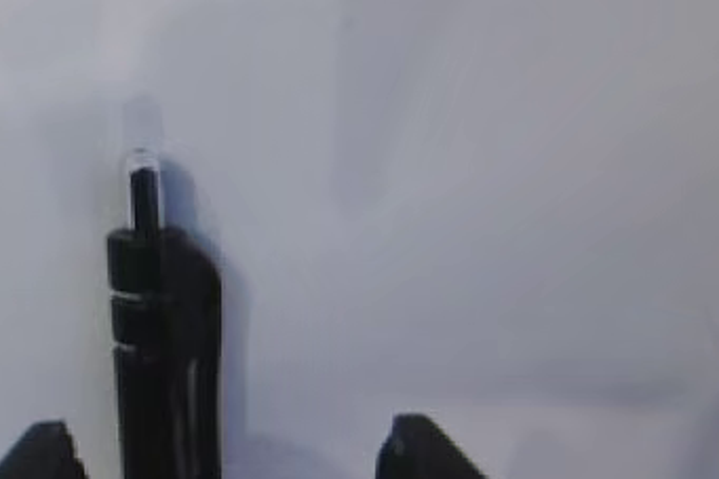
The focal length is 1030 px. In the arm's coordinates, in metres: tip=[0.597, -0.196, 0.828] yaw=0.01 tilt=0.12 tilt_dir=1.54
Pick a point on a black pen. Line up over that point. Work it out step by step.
Black pen: at (165, 281)
Going straight down, the gripper lands at: (217, 344)
Offset right in the image: about -0.008 m
Offset up in the image: about 0.010 m
Image right, in the arm's axes = (cos(yaw), sin(yaw)) = (cos(0.01), sin(0.01)) = (1.000, 0.010)
Image up, in the arm's axes = (-sin(yaw), cos(yaw)) = (-0.010, 1.000)
Move = offset right * image right + offset up * image up = -0.008 * (1.000, 0.010) + 0.010 * (-0.010, 1.000) = (-0.008, 0.010) m
New position = tip + move = (0.597, -0.196) + (-0.008, 0.010) = (0.589, -0.186) m
Length of the move = sqrt((-0.008)^2 + 0.010^2) = 0.013 m
Lined up already (within 0.02 m)? 0.013 < 0.02, so yes
